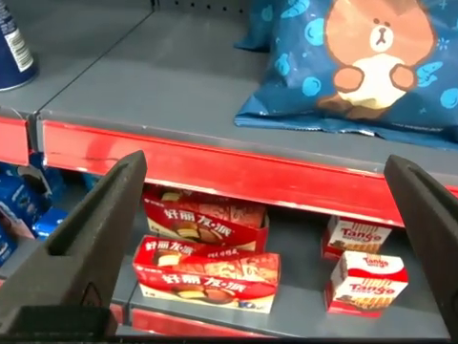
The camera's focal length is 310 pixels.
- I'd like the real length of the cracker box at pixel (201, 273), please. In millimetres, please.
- I'd say 239mm.
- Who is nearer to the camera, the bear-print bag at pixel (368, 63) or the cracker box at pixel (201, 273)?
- The bear-print bag, by the look of it.
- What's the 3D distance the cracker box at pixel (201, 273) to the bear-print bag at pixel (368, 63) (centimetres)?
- The distance is about 40.5cm.
